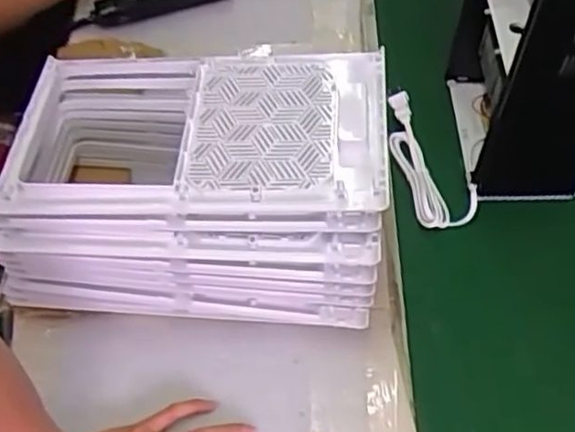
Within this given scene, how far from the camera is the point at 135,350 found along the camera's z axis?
751 millimetres

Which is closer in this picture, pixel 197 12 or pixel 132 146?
pixel 132 146

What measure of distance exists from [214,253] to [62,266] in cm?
14.8

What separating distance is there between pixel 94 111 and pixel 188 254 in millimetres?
222

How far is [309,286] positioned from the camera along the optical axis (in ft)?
2.202

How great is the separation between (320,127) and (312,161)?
47mm

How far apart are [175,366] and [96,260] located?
0.483 feet

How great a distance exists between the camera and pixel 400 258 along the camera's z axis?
826 millimetres

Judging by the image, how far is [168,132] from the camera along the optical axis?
78.2 centimetres

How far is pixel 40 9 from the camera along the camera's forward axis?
1.011 m

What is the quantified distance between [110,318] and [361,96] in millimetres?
353

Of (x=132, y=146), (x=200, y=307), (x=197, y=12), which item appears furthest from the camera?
(x=197, y=12)

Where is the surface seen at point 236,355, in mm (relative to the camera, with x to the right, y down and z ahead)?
(-52, 143, 738)

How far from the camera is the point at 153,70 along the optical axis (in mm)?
734

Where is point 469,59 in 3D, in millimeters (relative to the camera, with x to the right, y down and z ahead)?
(244, -210, 939)

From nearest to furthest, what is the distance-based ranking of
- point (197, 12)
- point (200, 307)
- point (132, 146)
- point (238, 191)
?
point (238, 191), point (200, 307), point (132, 146), point (197, 12)

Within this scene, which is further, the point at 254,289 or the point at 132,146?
the point at 132,146

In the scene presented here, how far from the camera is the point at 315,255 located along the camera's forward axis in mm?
641

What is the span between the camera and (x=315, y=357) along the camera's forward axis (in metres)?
0.732

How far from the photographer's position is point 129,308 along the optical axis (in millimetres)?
729

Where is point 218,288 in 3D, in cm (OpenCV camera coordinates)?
(-6.6, 7.0, 69.3)

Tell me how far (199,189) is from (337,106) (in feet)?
0.510

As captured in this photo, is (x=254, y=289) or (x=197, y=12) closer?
(x=254, y=289)
